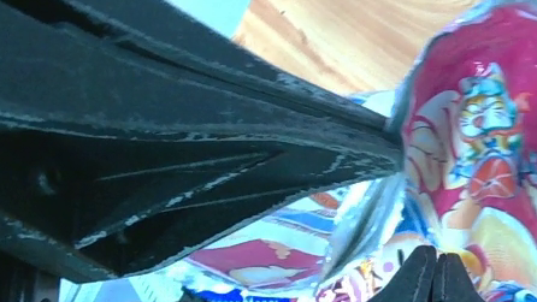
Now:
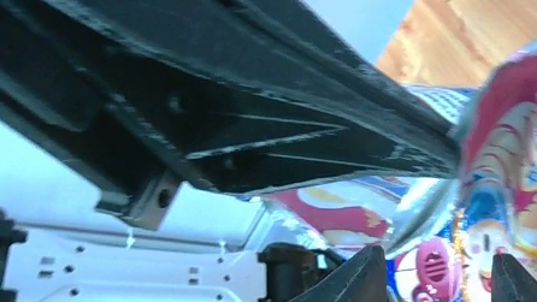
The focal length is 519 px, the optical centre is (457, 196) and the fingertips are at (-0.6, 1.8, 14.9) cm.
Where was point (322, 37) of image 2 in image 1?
[226, 52]
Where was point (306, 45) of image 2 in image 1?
[212, 65]
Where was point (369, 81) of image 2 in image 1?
[293, 91]
